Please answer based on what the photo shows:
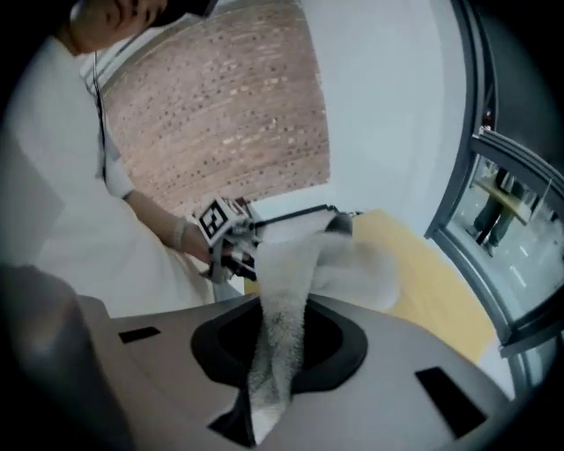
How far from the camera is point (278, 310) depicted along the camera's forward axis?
84 millimetres

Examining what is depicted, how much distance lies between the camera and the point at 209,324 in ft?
0.18

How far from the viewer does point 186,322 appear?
5.3cm

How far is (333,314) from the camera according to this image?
0.07 metres

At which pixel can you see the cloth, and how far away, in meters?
(282,309), 0.084 meters

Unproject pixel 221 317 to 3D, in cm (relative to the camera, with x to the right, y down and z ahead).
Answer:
(-3.4, 5.1, 6.2)

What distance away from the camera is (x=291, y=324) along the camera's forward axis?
7.7 cm

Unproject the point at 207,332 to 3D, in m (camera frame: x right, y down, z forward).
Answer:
(-0.037, 0.053, 0.050)

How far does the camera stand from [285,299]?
8.7 centimetres

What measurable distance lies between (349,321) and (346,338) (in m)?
0.01

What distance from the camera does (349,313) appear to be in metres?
0.07

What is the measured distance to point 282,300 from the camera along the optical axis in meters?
0.09
